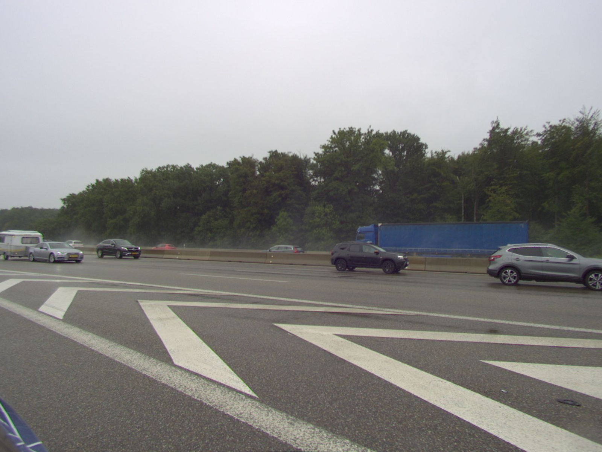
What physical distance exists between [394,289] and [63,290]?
9.78 meters

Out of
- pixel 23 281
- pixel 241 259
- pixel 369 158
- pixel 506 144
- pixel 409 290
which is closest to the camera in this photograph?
pixel 409 290

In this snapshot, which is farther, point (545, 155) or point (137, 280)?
point (545, 155)

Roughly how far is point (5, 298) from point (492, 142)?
87.2m

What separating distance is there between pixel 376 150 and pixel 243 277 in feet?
188

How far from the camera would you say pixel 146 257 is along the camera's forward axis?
119ft

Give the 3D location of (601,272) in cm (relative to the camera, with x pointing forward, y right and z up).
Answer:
(1274, 1019, -153)

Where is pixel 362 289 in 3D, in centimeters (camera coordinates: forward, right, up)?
(1164, 192, -192)

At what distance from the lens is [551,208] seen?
74.5m

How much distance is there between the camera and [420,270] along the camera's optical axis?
22.6 m

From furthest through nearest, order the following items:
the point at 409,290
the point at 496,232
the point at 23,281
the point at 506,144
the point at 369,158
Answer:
the point at 506,144, the point at 369,158, the point at 496,232, the point at 23,281, the point at 409,290

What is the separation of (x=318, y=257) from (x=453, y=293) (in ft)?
52.6

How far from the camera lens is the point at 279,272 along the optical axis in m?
19.6

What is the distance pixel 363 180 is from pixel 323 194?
8.13 meters

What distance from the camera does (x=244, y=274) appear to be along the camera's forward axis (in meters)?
17.7

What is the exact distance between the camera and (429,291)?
1152 cm

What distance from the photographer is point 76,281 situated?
517 inches

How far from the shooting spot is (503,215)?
64.5m

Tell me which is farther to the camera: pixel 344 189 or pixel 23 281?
pixel 344 189

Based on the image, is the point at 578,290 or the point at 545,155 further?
the point at 545,155

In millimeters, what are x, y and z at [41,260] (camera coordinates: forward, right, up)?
(25119, -17315, -2255)

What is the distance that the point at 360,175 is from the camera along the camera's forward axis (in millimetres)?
71703

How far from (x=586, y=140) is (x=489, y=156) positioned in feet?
52.1
